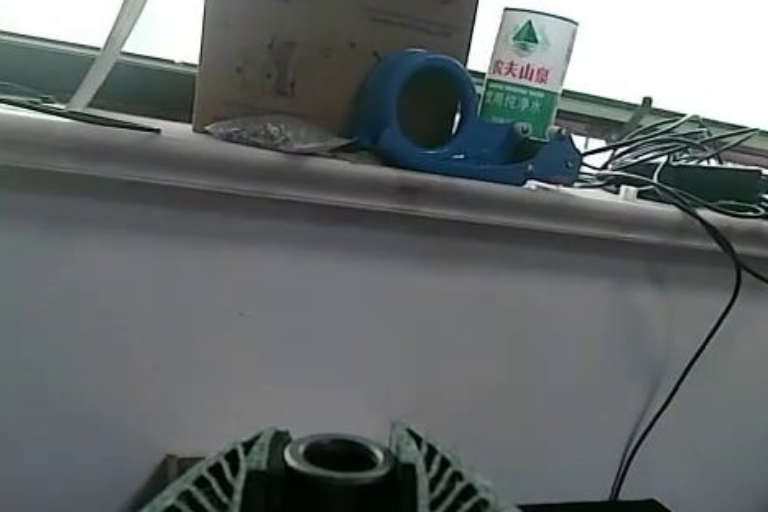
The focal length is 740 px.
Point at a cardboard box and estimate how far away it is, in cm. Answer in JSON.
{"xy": [303, 15], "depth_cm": 47.4}
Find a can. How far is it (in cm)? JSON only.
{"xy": [536, 40], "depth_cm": 53.6}
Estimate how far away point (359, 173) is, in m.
0.455
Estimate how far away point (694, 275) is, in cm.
61.5
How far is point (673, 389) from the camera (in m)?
0.649
